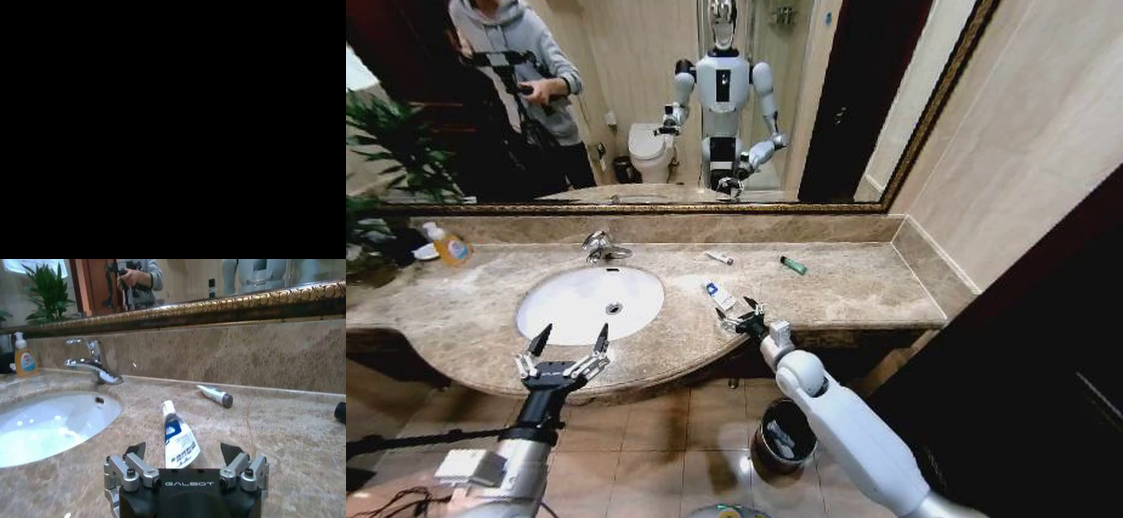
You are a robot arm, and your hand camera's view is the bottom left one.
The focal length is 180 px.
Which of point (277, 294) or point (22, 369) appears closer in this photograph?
point (277, 294)

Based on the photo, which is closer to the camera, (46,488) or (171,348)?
(46,488)

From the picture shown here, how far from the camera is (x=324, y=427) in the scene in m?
0.299

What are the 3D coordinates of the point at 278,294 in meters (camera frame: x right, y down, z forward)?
(0.230, -0.165, 0.389)

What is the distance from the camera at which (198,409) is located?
0.399m

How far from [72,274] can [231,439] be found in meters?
1.730

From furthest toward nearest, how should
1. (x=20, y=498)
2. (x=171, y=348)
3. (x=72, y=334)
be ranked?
(x=72, y=334)
(x=171, y=348)
(x=20, y=498)

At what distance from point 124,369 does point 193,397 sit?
33.3cm

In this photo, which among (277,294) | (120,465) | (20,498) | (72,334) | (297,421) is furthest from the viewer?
(72,334)

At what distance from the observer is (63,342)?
2.643 feet

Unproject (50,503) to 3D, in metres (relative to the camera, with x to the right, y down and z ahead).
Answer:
(-0.156, 0.103, 0.219)

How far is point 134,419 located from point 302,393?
1.279 feet

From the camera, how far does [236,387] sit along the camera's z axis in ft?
1.573

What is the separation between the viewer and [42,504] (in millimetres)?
220

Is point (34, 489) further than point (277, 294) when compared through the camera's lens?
No

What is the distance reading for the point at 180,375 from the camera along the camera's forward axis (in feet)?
1.857

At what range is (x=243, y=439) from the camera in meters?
0.294

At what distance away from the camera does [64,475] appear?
25.8 centimetres

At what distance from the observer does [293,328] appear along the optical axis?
399 mm

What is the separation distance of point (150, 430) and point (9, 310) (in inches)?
55.43

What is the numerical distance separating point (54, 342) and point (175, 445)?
2.781ft

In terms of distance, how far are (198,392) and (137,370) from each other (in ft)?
0.874

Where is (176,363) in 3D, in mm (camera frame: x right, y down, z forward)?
(6, -71, 563)
